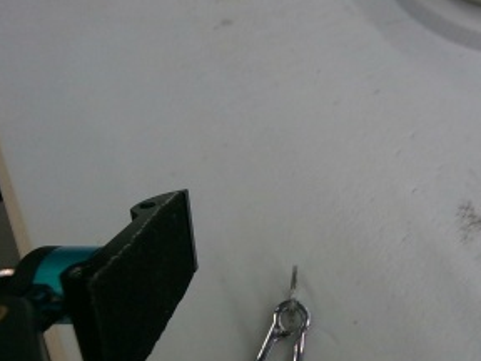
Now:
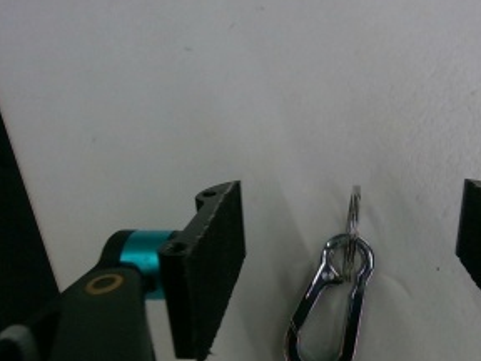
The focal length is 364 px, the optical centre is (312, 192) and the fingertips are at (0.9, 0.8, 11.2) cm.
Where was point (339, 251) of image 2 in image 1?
[285, 314]
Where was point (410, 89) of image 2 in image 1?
[329, 199]
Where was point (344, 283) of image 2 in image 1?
[290, 336]
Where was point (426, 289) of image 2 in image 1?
[348, 338]
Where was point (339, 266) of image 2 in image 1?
[286, 324]
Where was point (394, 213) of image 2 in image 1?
[323, 284]
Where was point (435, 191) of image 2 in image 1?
[350, 267]
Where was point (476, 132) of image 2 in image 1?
[375, 226]
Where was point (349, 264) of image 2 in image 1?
[293, 323]
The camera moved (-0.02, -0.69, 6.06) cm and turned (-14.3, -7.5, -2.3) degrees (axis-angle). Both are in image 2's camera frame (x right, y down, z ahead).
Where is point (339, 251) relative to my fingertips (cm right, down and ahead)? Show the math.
Same point in image 1: (285, 314)
Lens distortion: small
With the camera's turn undone = (285, 314) rotated by (14.3, 7.5, 2.3) degrees = (330, 219)
Shift in y = 219 - 251 = -32 px
Pixels from centre = 219 - 192 = 27 px
Depth = (focal length * move down - pixels from centre * move ahead) / shift = (364 * (-0.69) - 27 * 6.06) / (-32) = (-251.16 - 163.62) / (-32) = -414.78 / (-32) = 13.0 cm
Right of the camera = (x - centre x) * depth / focal length = (339 - 312) * 13.0 / 364 = 1.0 cm
Down from the camera = (y - centre y) * depth / focal length = (251 - 192) * 13.0 / 364 = 2.1 cm
Offset = (right, down, depth) - fingertips = (1.0, 2.1, 13.0) - (0.9, 0.8, 11.2) = (0.1, 1.3, 1.8) cm
Between the fingers? maybe
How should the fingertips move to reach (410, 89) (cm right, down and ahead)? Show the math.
Same point in image 1: (329, 199)
Lens distortion: small
With the camera's turn undone = (329, 199) rotated by (14.3, 7.5, 2.3) degrees = (380, 108)
Shift in x = 380 - 410 = -30 px
Pixels from centre = 380 - 312 = 68 px
Depth = (focal length * move right - pixels from centre * move ahead) / shift = (364 * (-0.02) - 68 * 6.06) / (-30) = (-7.28 - 412.08) / (-30) = -419.36 / (-30) = 14.0 cm
Right of the camera = (x - centre x) * depth / focal length = (410 - 312) * 14.0 / 364 = 3.8 cm
Down from the camera = (y - centre y) * depth / focal length = (89 - 192) * 14.0 / 364 = -4.0 cm
Offset = (right, down, depth) - fingertips = (3.8, -4.0, 14.0) - (0.9, 0.8, 11.2) = (2.9, -4.8, 2.8) cm
Between the fingers? no
